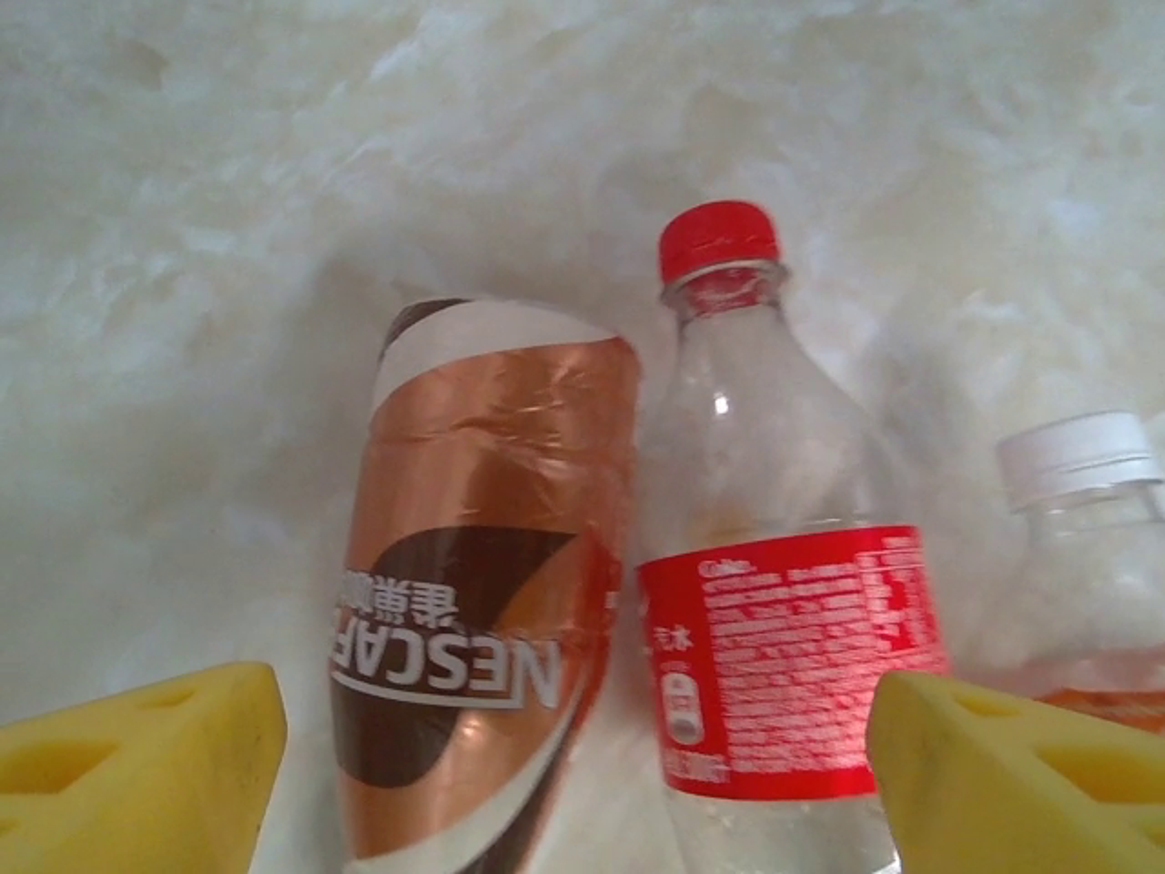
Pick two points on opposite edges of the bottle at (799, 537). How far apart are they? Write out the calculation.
True span ≈ 5.3 cm
Edge pixels: (643, 559), (908, 523)
Span in the image = √((908 - 643)² + (559 - 523)²) = 267 px
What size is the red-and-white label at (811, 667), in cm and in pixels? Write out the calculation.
True span ≈ 5.5 cm
Edge pixels: (657, 686), (942, 651)
Span in the image = √((942 - 657)² + (686 - 651)²) = 287 px
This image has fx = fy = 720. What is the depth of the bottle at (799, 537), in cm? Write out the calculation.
Distance = focal length × true span / span in the image = 720 × 5.3 / 267 = 14.3 cm
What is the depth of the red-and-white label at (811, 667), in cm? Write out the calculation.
Distance = focal length × true span / span in the image = 720 × 5.5 / 287 = 13.8 cm
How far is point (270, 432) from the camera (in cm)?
18.9
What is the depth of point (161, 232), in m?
0.200
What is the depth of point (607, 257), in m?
0.213
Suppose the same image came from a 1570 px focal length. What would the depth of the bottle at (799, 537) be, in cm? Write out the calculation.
Distance = focal length × true span / span in the image = 1570 × 5.3 / 267 = 31.2 cm
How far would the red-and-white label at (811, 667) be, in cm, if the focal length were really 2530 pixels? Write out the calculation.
Distance = focal length × true span / span in the image = 2530 × 5.5 / 287 = 48.5 cm
